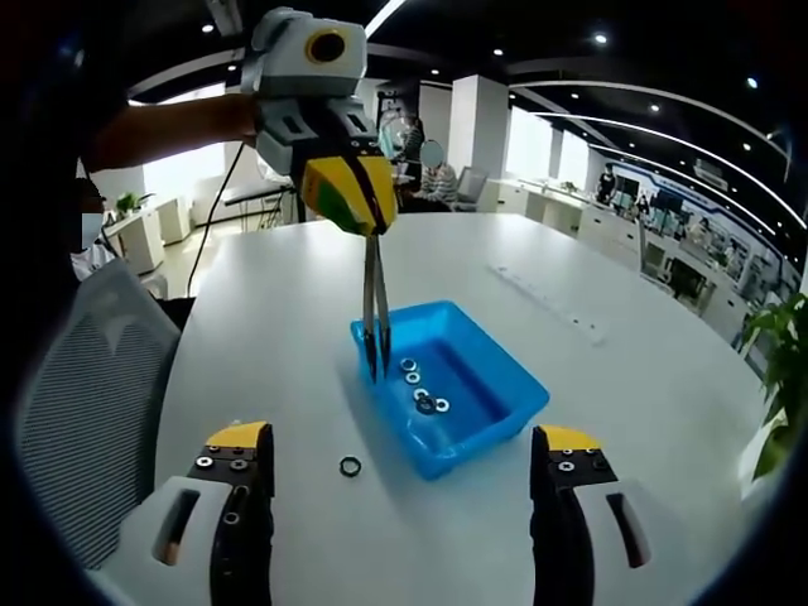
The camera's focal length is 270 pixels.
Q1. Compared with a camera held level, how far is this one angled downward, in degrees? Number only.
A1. 32

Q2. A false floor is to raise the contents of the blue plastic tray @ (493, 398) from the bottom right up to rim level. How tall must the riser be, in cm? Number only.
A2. 5

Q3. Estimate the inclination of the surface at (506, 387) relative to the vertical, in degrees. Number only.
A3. 9

